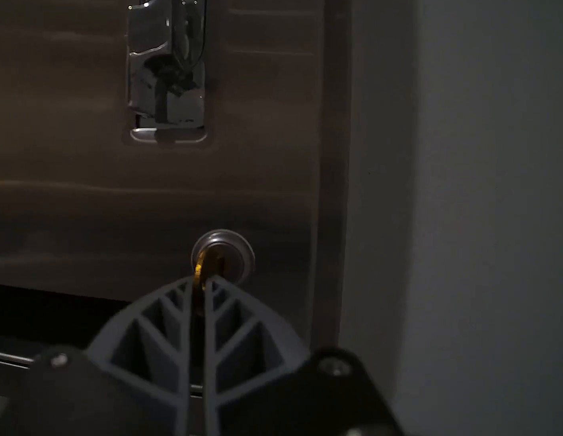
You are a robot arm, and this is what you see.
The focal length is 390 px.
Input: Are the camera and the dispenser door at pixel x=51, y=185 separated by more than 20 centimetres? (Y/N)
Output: N
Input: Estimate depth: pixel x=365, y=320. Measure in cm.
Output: 20.4
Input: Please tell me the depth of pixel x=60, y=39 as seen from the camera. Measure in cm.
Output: 13.2
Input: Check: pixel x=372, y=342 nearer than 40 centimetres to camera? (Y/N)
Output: Y
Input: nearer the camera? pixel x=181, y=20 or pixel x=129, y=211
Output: pixel x=181, y=20
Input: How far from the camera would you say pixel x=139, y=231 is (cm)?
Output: 14.9
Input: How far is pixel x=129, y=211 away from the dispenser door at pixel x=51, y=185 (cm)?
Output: 3.6
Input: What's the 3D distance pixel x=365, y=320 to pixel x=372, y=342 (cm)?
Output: 1.3
